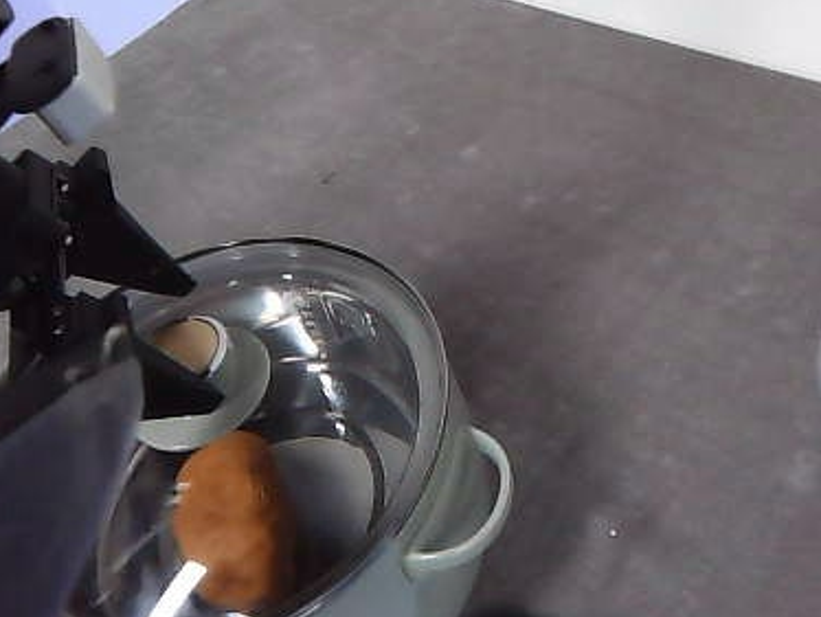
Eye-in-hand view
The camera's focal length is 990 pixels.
To reach the potato at (233, 514), the hand has to go left.
The remaining forward travel before the fingers are even with the potato at (233, 514) is 0.233m.
Going by the hand-eye camera, the hand must shift toward the potato at (233, 514) down.
